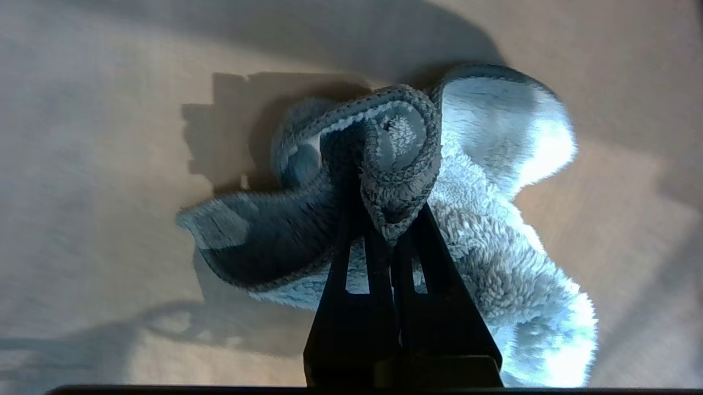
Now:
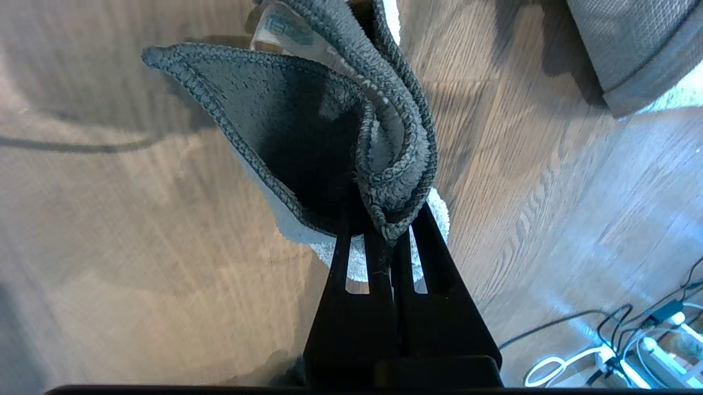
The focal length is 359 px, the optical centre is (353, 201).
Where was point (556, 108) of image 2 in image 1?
out of view
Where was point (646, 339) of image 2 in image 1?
out of view
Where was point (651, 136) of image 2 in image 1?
out of view
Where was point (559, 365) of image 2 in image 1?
out of view
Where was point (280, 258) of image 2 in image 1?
out of view
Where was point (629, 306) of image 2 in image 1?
out of view
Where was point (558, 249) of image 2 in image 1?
out of view
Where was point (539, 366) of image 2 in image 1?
out of view
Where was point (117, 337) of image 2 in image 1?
out of view
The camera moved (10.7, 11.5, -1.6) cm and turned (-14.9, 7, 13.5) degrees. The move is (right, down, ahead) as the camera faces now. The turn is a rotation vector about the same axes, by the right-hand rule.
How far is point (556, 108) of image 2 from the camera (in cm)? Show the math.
In image 1: out of view, so can't triangulate
Depth ≈ 37.2 cm
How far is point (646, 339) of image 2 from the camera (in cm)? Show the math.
In image 1: out of view, so can't triangulate
Depth ≈ 127.8 cm
